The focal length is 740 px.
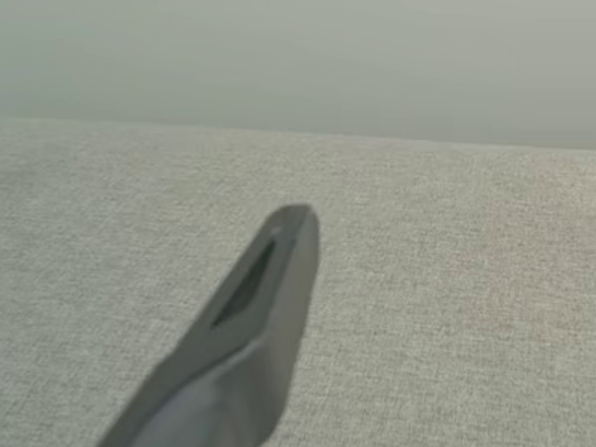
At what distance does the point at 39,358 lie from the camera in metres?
0.341

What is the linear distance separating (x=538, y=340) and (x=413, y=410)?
0.208 feet

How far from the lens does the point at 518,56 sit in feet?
2.041

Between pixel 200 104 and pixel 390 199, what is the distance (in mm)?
414

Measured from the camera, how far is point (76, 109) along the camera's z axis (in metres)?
0.851

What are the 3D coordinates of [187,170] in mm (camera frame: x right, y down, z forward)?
(-64, -32, 463)

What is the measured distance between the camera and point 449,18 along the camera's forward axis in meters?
0.625

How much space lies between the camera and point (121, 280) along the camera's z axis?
0.376m

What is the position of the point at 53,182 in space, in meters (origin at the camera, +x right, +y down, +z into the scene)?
(-0.139, -0.025, 0.464)

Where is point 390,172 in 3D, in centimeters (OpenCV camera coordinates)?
(5.6, -3.1, 44.3)

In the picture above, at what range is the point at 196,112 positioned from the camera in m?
0.792

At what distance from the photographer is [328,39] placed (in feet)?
2.238

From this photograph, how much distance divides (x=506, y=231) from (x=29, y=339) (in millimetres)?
227

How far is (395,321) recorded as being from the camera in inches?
12.99

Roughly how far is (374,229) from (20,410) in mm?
176

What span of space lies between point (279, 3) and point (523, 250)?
16.00 inches

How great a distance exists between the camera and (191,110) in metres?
0.794
